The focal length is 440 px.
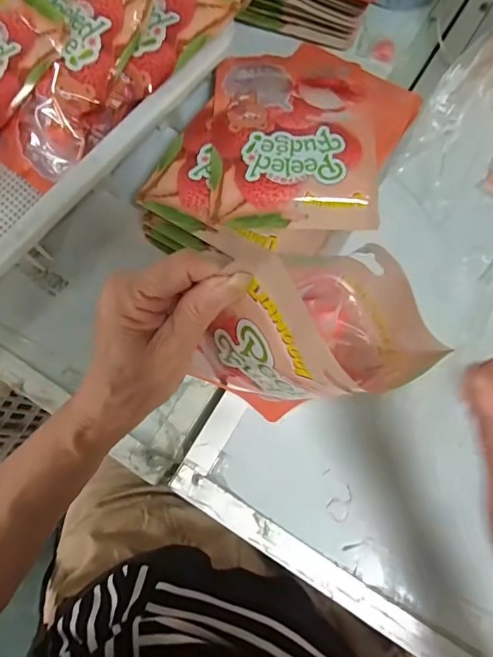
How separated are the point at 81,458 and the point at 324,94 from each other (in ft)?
1.337

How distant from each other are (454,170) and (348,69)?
15.8 cm

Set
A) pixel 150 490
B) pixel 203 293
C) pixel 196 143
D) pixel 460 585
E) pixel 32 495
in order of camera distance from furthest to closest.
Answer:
1. pixel 150 490
2. pixel 196 143
3. pixel 460 585
4. pixel 32 495
5. pixel 203 293

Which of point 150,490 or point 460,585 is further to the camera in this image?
point 150,490

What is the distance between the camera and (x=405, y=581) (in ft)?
1.233

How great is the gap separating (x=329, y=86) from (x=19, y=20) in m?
0.303

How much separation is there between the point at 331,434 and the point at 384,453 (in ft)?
0.160

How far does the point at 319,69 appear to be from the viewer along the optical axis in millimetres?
474

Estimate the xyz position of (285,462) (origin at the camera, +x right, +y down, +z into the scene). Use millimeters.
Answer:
(35, 121, 399)

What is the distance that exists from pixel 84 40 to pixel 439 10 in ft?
1.355

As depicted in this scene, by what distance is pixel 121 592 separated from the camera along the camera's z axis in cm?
37.2

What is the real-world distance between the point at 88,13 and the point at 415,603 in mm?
583

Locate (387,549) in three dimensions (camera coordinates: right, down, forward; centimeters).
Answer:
(12.1, 19.1, 38.1)

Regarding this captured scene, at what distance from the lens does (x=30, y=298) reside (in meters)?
0.452

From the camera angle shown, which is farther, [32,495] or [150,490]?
[150,490]

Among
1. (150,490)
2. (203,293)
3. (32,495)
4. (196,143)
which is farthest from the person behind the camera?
(150,490)

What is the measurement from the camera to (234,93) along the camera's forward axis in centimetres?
44.9

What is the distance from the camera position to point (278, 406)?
1.338ft

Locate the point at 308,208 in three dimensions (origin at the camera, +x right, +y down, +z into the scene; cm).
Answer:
(5.7, -11.0, 40.7)

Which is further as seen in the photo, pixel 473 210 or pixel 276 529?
pixel 473 210

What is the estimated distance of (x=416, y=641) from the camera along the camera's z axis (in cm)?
36.3

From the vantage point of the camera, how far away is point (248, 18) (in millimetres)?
500

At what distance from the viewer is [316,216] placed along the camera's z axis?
1.326 feet
